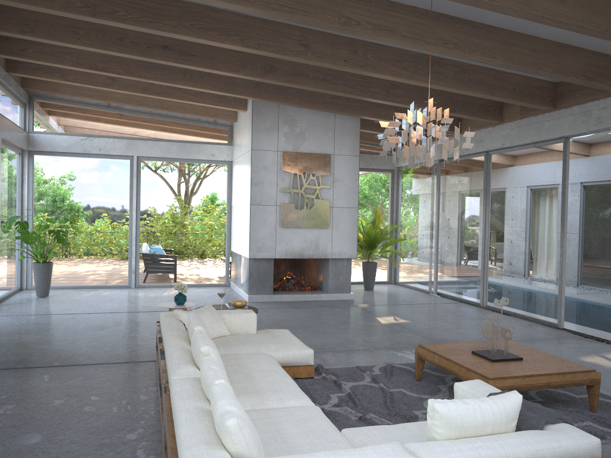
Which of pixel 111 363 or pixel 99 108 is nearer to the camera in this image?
pixel 111 363

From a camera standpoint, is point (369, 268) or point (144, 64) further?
point (369, 268)

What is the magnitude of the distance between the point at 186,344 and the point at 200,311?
115 cm

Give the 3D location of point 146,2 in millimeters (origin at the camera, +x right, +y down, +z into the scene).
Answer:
(-1770, -2521, 5891)

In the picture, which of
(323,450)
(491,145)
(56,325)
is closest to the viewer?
(323,450)

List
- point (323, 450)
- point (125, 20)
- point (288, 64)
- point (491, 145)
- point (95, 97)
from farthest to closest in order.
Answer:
point (95, 97)
point (491, 145)
point (288, 64)
point (125, 20)
point (323, 450)

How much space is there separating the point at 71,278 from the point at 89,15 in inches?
244

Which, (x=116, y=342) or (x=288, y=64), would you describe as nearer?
(x=116, y=342)

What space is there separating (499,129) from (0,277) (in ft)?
28.4

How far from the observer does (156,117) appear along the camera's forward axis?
10.8 m

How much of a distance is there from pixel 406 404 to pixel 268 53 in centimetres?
428

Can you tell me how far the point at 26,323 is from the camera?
23.3 feet

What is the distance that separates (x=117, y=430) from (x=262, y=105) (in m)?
6.70

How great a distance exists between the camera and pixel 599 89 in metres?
6.80

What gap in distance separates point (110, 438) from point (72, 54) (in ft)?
20.5

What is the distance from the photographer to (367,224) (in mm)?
11095

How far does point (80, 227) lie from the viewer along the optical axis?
10.5 m

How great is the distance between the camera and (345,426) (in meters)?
3.81

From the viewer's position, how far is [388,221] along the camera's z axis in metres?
12.4

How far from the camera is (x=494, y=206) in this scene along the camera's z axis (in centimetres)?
908

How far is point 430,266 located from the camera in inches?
429

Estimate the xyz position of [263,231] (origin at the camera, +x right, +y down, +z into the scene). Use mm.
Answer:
(-745, 48, 9368)

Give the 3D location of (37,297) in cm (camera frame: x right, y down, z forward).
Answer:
(-469, 120, 925)
